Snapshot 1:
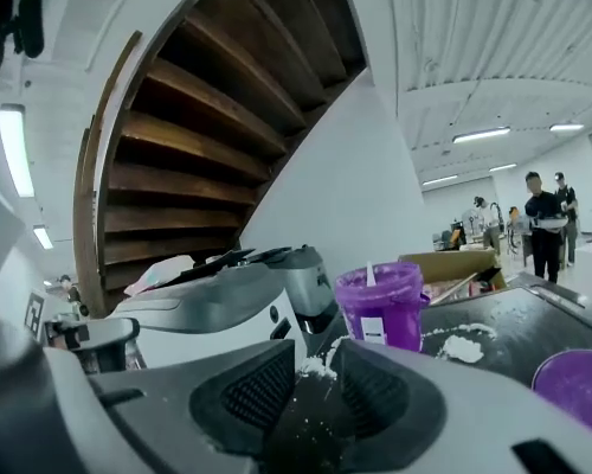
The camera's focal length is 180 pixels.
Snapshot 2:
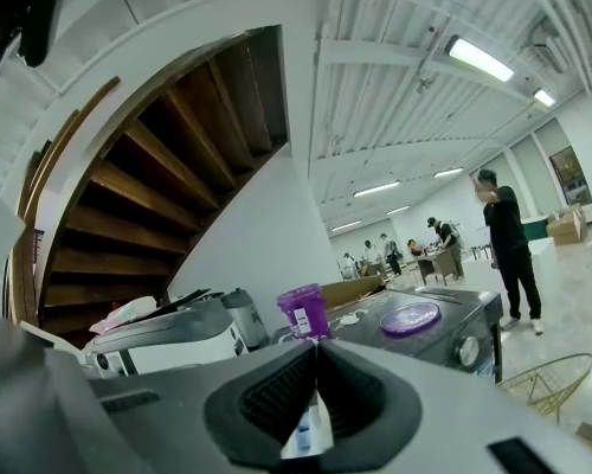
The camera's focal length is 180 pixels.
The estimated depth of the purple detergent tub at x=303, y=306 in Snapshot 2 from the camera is 21.4 in.
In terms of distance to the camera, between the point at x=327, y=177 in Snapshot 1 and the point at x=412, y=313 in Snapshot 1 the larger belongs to the point at x=327, y=177 in Snapshot 1.
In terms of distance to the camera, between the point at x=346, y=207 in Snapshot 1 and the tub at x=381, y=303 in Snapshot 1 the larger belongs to the point at x=346, y=207 in Snapshot 1.
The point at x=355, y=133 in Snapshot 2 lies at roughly 86.1 in from the camera.
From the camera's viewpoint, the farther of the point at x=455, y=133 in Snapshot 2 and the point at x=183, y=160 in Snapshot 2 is the point at x=455, y=133 in Snapshot 2.
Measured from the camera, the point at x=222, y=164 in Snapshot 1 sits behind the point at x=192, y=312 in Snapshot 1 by 31.6 in.
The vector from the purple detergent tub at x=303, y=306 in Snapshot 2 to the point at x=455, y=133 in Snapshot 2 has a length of 160.8 in.
